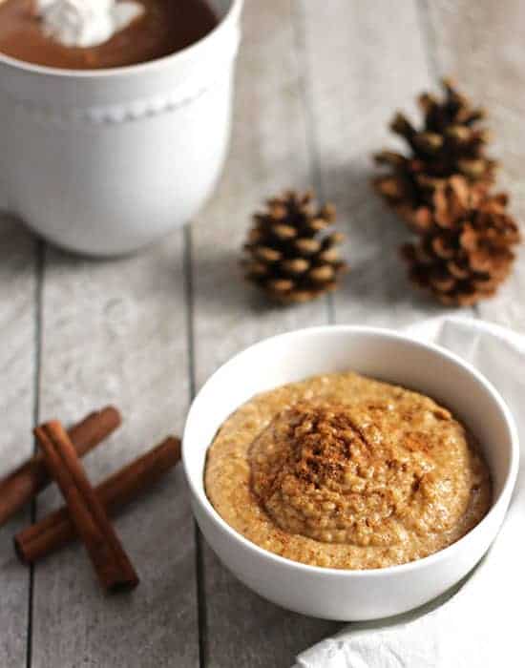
Does the bowl rim located at 377,571 fit in 0.056 m of space side to side? Return a boolean.

False

Please check if the white ceramic bowl located at 383,366's width goes beyond 0.06 m. Return a boolean.

True

Planning a pinch grasp on the pine cone located at 436,154: how wide is it? Use m.

Approximately 0.051 m.

Of the pine cone located at 436,154 and the white ceramic bowl located at 383,366, which sits deeper in the scene?

The pine cone.

Find the distance between the cinnamon stick located at 86,510 and the camera. Use m.

Approximately 0.635 m.

Could you estimate how far the bowl rim located at 377,571 is from the camera? Use m.

Approximately 0.551 m.

